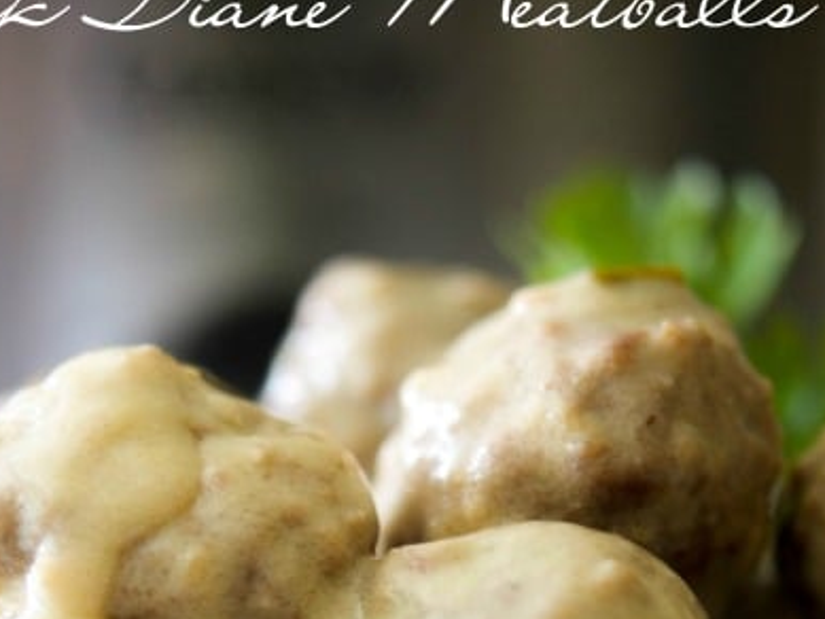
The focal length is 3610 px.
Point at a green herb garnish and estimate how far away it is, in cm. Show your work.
Location: (666, 232)
Edges: (524, 219), (796, 244)
Size in the image = √((796 - 524)² + (244 - 219)²) = 273 px
Real size ≈ 3.1 cm
Distance = focal length · real size / size in the image = 3610 · 3.1 / 273 = 41.0 cm
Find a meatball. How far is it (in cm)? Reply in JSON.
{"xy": [143, 509], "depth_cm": 32.0}
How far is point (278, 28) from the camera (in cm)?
51.7
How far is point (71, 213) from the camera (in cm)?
52.1
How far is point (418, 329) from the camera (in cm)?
37.3
